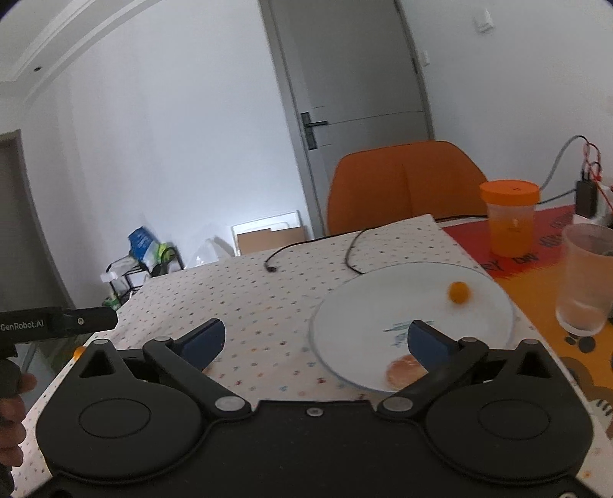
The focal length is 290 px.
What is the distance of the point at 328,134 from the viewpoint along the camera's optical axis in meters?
1.62

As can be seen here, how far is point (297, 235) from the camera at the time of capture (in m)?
1.80

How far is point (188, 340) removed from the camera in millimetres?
100

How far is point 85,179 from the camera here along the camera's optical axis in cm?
172.7

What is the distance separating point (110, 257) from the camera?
198.8cm

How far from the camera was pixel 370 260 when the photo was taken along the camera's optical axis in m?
0.47

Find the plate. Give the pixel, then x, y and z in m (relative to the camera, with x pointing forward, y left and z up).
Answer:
[356,307], at (0.330, -0.049, -0.062)

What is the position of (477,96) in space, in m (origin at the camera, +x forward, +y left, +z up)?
(0.956, -0.702, 0.683)

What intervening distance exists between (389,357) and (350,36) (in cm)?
181.7

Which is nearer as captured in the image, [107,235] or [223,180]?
[223,180]

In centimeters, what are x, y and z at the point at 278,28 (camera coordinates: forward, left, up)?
(135.3, 22.5, 139.3)

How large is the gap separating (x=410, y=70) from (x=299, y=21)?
75.8 centimetres

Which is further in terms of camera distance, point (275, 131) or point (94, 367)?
point (275, 131)

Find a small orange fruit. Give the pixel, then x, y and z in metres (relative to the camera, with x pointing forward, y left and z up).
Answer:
[459,291], at (0.288, -0.159, -0.041)

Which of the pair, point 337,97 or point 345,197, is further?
point 337,97

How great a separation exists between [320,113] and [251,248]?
95.1 centimetres

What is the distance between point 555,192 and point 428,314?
0.79 m

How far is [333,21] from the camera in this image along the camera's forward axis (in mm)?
1333

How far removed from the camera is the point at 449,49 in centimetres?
100.0
